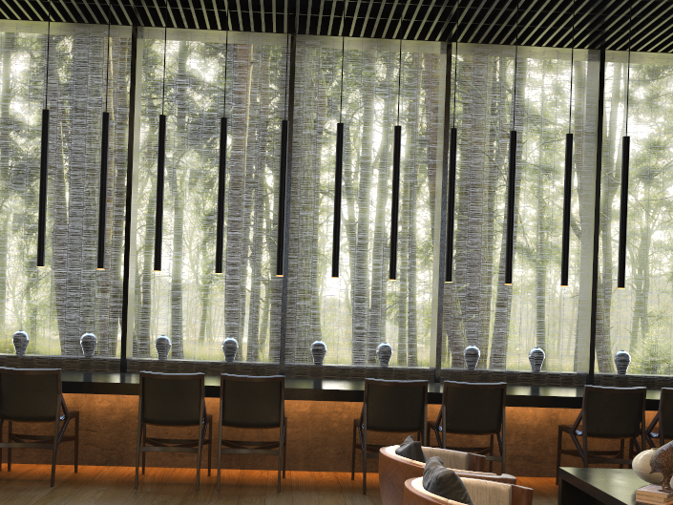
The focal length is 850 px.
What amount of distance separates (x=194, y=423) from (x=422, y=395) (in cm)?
166

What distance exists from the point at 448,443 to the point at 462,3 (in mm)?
3791

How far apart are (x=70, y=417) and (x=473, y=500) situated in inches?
142

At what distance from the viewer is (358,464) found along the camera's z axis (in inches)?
266

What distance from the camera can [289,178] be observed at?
8.11 meters

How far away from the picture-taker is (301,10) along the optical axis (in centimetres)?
785

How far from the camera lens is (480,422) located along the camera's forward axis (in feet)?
20.1

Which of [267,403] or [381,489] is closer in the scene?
[381,489]

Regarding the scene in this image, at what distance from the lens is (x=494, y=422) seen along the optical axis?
20.1 feet

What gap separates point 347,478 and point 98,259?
2642mm

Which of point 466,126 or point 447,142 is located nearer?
point 447,142

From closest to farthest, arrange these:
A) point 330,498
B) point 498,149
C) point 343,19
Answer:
1. point 330,498
2. point 343,19
3. point 498,149

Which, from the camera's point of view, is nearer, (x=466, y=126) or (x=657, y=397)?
(x=657, y=397)

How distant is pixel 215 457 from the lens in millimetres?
6699

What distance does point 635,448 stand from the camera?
6.93m

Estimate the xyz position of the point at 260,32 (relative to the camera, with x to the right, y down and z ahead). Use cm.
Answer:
(-73, -207, 819)

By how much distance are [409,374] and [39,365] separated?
11.5ft

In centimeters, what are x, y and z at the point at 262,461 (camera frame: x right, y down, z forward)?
(-59, 169, 672)

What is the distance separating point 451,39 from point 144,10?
2915 millimetres

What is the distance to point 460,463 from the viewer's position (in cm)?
443

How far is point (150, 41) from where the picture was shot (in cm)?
818

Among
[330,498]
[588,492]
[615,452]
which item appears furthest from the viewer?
[615,452]

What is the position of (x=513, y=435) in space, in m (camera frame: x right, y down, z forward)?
(1.45, 1.51, 6.87)
